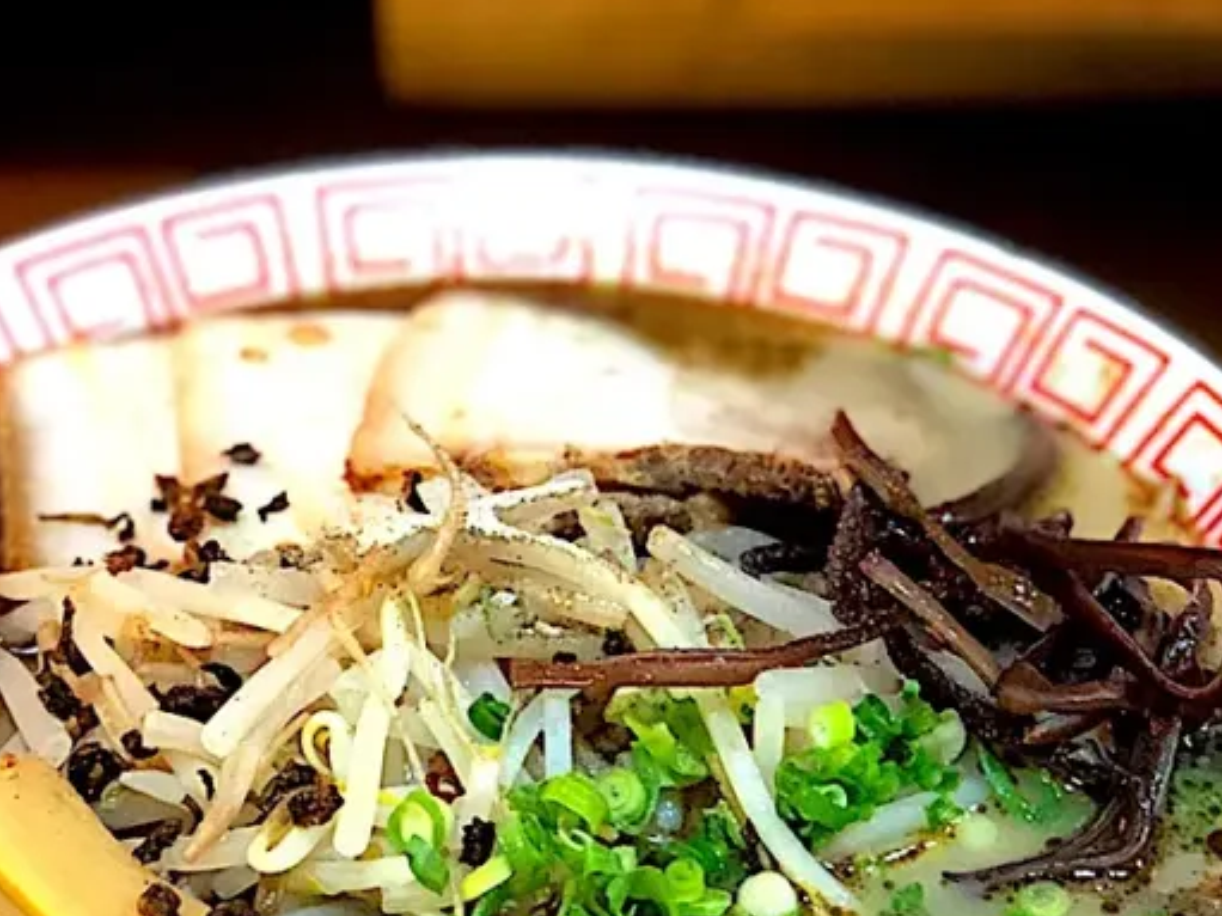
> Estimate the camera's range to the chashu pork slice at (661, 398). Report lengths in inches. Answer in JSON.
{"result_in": 18.1}
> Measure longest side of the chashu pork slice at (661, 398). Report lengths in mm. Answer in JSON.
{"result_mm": 81}
